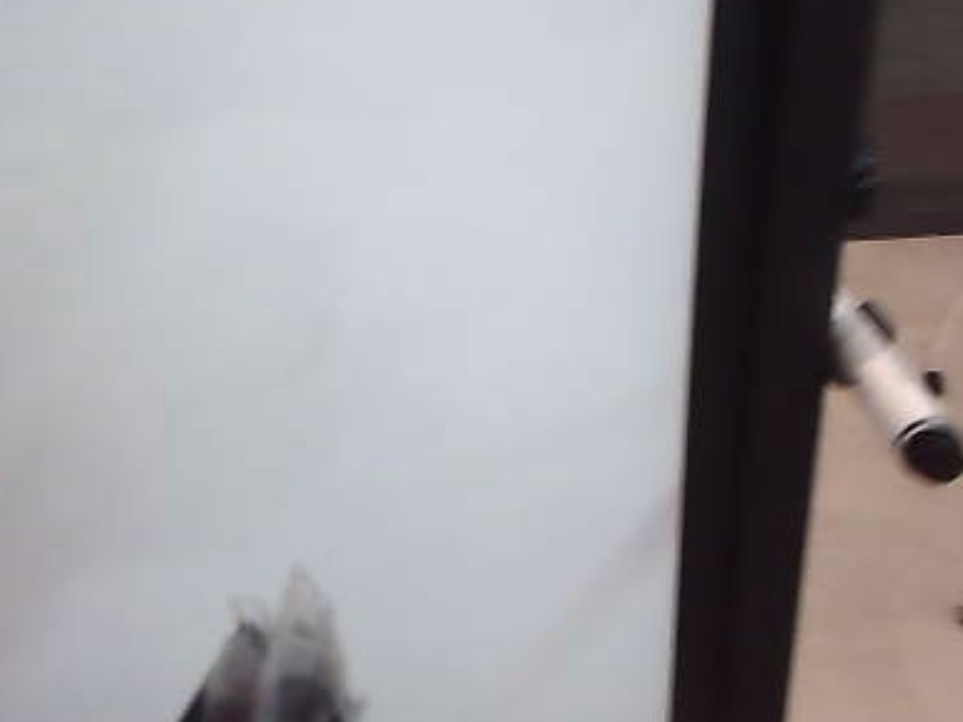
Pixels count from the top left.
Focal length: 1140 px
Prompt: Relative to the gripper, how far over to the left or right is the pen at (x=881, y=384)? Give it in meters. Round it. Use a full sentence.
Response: The sideways correction needed to align the end effector with the pen at (x=881, y=384) is 0.14 meters to the right.

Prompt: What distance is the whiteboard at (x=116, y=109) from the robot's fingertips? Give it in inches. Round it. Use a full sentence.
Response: The whiteboard at (x=116, y=109) is located 9 inches from the end effector's fingertips.

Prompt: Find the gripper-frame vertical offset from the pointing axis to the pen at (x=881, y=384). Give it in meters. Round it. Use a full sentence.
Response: The TCP, moving up or down in the gripper frame to center on the pen at (x=881, y=384), needs to go 0.12 meters down.

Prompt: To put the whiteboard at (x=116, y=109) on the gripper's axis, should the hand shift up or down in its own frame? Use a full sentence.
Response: In the end effector's frame, the vertical direction toward the whiteboard at (x=116, y=109) is down.

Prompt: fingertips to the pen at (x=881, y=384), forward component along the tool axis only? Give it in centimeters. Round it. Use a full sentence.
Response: Projected onto the approach axis, the distance from the fingertips to the pen at (x=881, y=384) comes to 17 centimeters.

